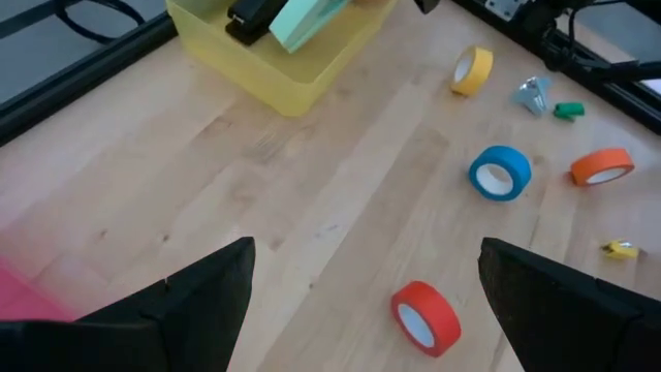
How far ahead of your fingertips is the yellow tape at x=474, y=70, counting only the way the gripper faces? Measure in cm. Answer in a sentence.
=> The approach-axis offset between the TCP and the yellow tape at x=474, y=70 is 37.1 centimeters.
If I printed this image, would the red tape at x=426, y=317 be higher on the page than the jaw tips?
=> No.
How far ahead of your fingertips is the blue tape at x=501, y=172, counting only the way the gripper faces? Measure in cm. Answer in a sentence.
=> The approach-axis offset between the TCP and the blue tape at x=501, y=172 is 27.2 centimeters.
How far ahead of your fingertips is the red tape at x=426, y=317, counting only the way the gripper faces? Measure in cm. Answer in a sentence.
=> The approach-axis offset between the TCP and the red tape at x=426, y=317 is 12.1 centimeters.
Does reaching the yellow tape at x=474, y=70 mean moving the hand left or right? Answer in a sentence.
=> From the hand's current position, the yellow tape at x=474, y=70 is to the right.
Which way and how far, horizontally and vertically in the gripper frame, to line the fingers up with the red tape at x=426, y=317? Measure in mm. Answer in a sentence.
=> To line the gripper up with the red tape at x=426, y=317 in its own frame, it should move 64 millimeters right and 133 millimeters down.
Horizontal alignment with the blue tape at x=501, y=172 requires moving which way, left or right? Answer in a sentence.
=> For alignment with the blue tape at x=501, y=172, the direction of travel is right.
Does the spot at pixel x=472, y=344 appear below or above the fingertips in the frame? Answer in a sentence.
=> In the frame, the spot at pixel x=472, y=344 is below the fingertips.
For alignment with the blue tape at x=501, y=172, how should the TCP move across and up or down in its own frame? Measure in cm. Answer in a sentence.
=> Aligning the claw with the blue tape at x=501, y=172 in the gripper frame takes 18.3 centimeters right and 5.6 centimeters down.
